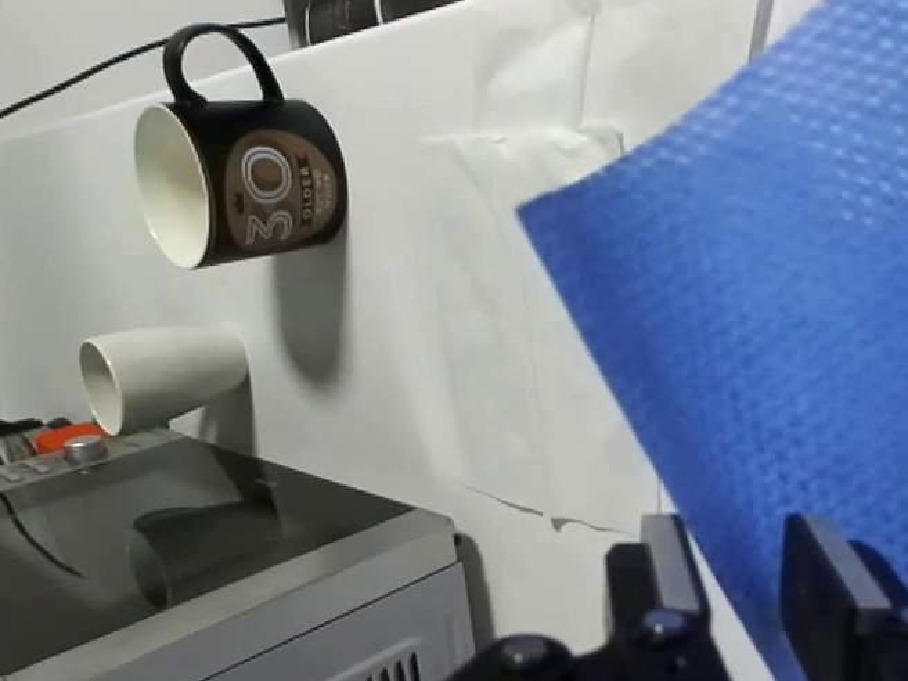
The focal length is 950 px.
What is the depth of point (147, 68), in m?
1.255
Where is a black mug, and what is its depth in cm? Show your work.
Pixel: (235, 158)
Edges: (134, 157), (326, 122)
Size in pixels = √((326 − 134)² + (157 − 122)²) = 195 px
Real size ≈ 11.1 cm
Distance = focal length × real size ÷ size in pixels = 950 × 11.1 ÷ 195 = 54.1 cm
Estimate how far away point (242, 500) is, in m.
0.635
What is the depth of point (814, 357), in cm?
18.3
